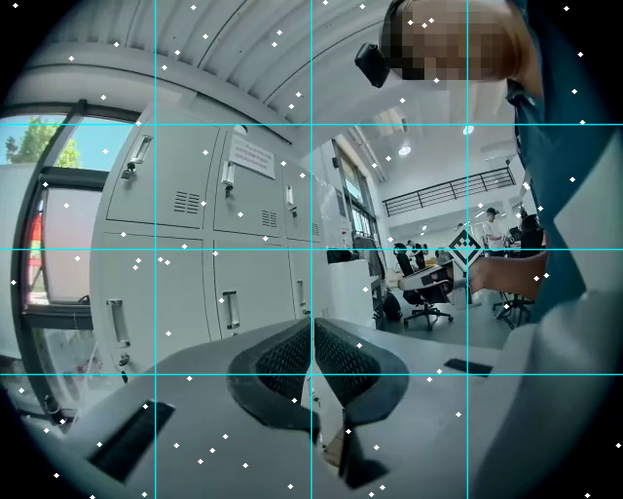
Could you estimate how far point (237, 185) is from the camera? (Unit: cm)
48.3 cm
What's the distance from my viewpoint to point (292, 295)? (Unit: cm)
59.3 cm
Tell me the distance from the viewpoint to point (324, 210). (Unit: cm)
101.1 cm
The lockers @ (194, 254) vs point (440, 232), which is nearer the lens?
the lockers @ (194, 254)
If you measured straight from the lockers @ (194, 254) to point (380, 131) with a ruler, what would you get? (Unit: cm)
648.0 cm
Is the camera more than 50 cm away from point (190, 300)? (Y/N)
N
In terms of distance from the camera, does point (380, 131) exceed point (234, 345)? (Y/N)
Y
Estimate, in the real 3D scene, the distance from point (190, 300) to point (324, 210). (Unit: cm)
90.8 cm
